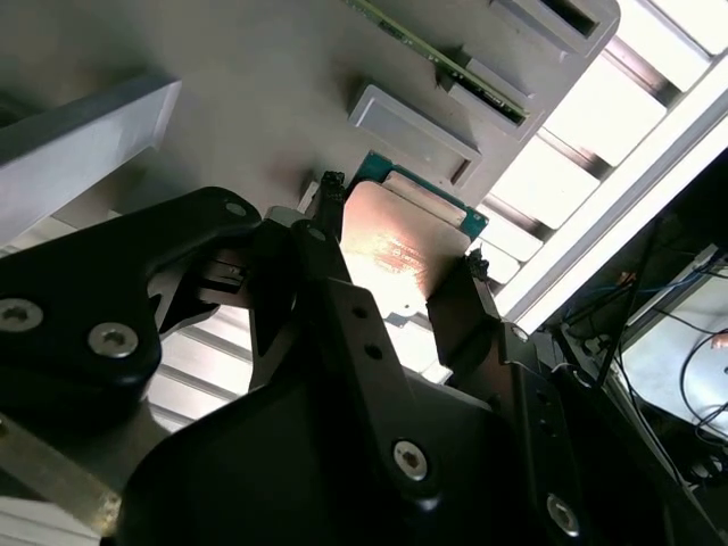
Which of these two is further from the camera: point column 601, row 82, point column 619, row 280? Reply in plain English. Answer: That's point column 619, row 280.
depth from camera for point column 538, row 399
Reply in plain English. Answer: Looks like 9.1cm.
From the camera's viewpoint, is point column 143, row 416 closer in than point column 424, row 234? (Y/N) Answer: Y
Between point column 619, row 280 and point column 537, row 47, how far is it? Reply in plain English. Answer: It's about 123.4cm.
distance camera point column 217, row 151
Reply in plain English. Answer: It's 20.5cm away.
